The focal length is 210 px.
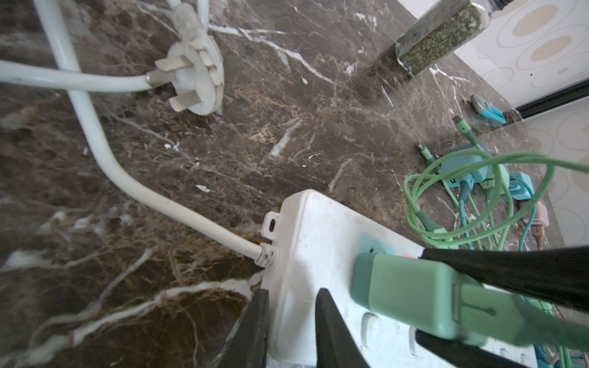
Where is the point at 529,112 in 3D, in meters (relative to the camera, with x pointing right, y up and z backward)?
(0.704, 0.198, -0.608)

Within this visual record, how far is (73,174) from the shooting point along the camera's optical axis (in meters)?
0.091

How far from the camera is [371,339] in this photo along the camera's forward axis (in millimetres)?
111

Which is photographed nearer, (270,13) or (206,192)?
(206,192)

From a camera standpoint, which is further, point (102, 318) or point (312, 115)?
point (312, 115)

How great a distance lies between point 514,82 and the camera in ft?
1.763

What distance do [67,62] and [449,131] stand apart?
39.9 centimetres

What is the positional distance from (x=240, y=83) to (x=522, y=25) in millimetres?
609

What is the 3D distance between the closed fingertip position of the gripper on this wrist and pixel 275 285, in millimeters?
11

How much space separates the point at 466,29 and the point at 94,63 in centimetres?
32.9

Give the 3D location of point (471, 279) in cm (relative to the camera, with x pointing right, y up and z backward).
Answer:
(7.4, -3.7, -8.4)

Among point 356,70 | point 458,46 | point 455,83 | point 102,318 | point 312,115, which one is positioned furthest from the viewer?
point 455,83

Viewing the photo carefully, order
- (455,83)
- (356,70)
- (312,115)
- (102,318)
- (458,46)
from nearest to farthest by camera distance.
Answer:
(102,318)
(312,115)
(356,70)
(458,46)
(455,83)

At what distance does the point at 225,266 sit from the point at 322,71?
173 millimetres

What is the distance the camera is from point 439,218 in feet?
0.774

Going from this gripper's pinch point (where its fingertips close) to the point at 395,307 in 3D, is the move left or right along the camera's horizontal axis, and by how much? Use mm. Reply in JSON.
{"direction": "right", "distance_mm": 47}

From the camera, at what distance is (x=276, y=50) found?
0.552 feet

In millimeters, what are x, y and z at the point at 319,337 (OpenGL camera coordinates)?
(11, -56, -80)

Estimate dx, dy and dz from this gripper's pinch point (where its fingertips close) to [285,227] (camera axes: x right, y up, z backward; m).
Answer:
(-0.003, 0.028, -0.021)

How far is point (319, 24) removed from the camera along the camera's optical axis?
20.5 centimetres

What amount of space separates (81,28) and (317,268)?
16.5cm

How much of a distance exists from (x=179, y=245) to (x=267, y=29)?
165mm

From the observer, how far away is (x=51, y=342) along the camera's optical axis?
77 mm

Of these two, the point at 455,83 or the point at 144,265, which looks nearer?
the point at 144,265

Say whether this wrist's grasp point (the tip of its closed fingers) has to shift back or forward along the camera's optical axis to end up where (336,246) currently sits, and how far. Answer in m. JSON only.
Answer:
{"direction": "forward", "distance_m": 0.019}

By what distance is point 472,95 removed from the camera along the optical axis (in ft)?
1.227

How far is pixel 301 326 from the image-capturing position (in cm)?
9.4
